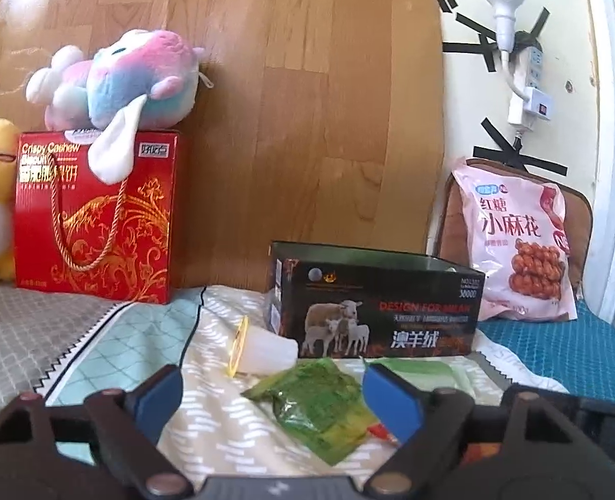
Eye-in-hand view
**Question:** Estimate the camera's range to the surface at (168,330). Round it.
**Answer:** about 32 centimetres

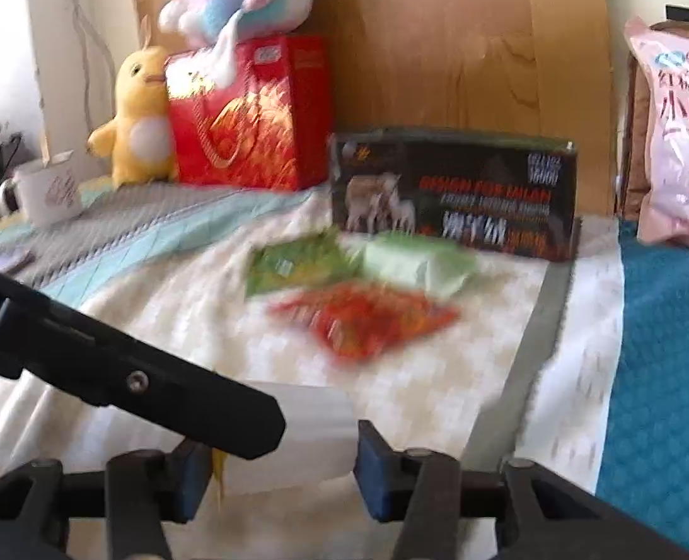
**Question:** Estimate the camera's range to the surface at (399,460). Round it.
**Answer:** about 10 centimetres

